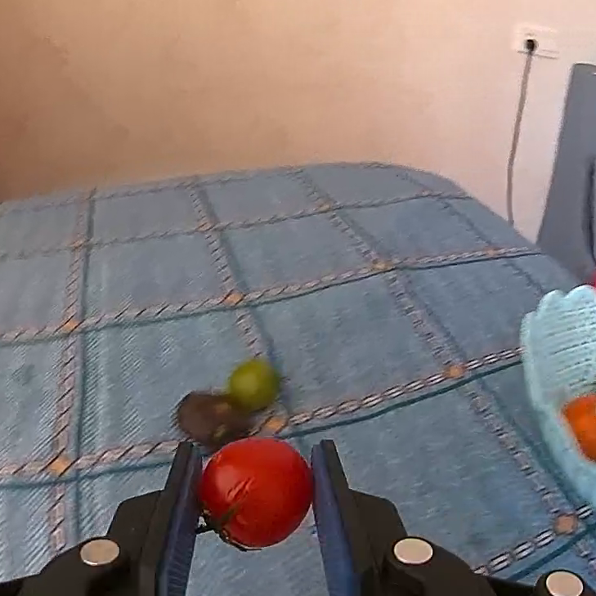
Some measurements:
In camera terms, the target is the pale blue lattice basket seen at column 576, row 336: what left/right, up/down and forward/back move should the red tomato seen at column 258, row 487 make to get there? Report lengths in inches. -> 8.5 right, then 1.1 up, then 7.2 forward
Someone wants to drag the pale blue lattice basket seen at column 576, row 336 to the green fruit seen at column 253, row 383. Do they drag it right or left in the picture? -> left
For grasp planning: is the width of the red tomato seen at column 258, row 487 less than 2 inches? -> yes
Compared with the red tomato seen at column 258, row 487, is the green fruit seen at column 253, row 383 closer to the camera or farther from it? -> farther
